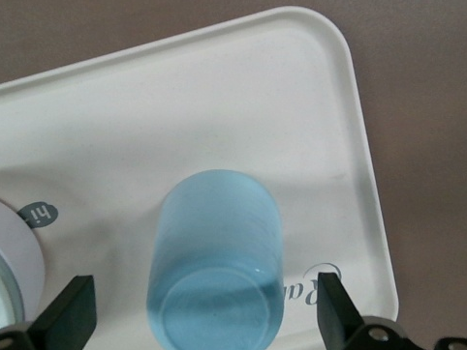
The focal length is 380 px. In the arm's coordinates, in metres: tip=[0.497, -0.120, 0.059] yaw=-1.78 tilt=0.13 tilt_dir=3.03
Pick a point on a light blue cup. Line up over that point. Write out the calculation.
Light blue cup: at (214, 295)
Spot straight below the gripper: (208, 281)
Gap right in the image: about 0.004 m
Gap up in the image: about 0.010 m (measured parallel to the ground, though from here the point appears below the landing spot)
Image right, in the arm's axes = (cos(yaw), sin(yaw)) = (cos(-1.78), sin(-1.78)) = (-0.208, -0.978)
Image up, in the arm's axes = (-sin(yaw), cos(yaw)) = (0.978, -0.208)
Move = gap right * image right + gap up * image up = 0.004 * (-0.208, -0.978) + 0.010 * (0.978, -0.208) = (0.009, -0.006) m
Goal = tip + move = (0.497, -0.120) + (0.009, -0.006) = (0.506, -0.126) m
Length of the move = sqrt(0.009^2 + (-0.006)^2) = 0.011 m
Lined up before the move (within 0.02 m)? 0.011 < 0.02, so yes
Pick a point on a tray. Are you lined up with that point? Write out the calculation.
Tray: at (83, 145)
Spot straight below the gripper: (208, 281)
Gap right in the image: about -0.074 m
Gap up in the image: about 0.047 m
Image right, in the arm's axes = (cos(yaw), sin(yaw)) = (cos(-1.78), sin(-1.78)) = (-0.208, -0.978)
Image up, in the arm's axes = (-sin(yaw), cos(yaw)) = (0.978, -0.208)
Move = gap right * image right + gap up * image up = -0.074 * (-0.208, -0.978) + 0.047 * (0.978, -0.208) = (0.061, 0.063) m
Goal = tip + move = (0.497, -0.120) + (0.061, 0.063) = (0.558, -0.057) m
Length of the move = sqrt(0.061^2 + 0.063^2) = 0.088 m
Lined up (within 0.02 m)? 0.088 >= 0.02, so no
